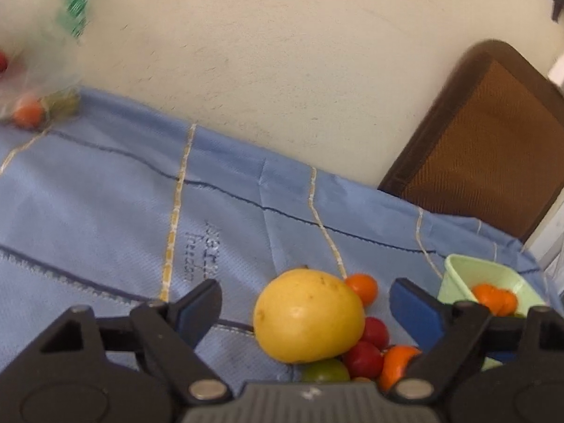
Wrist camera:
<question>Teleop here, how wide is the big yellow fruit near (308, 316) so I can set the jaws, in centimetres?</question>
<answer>6.3 cm</answer>
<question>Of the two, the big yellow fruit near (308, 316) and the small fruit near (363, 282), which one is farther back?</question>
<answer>the small fruit</answer>
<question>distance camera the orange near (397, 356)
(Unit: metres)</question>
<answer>0.208 m</answer>
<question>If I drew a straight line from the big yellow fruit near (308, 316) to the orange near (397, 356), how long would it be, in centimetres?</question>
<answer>7.7 cm</answer>
